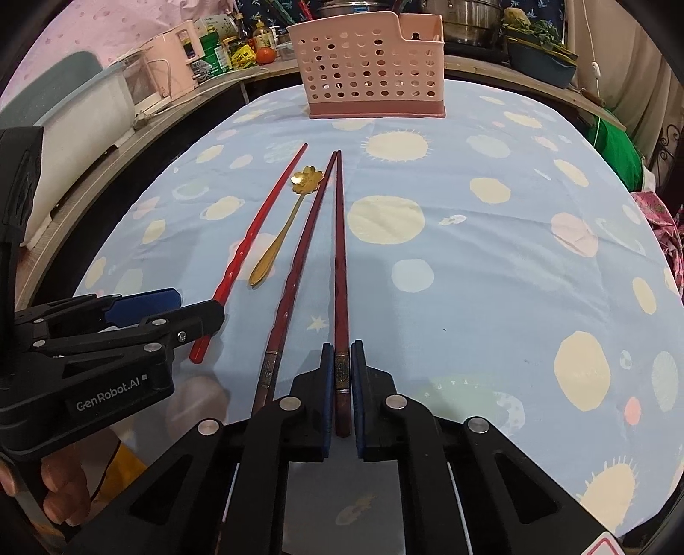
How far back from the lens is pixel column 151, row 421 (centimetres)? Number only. 11.7
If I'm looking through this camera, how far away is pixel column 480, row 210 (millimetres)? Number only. 169
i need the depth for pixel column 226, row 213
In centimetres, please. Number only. 21.4
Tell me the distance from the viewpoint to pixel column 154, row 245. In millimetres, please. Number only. 211
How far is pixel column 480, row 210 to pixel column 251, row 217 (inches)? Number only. 7.0
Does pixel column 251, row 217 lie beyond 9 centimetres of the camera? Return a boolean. true
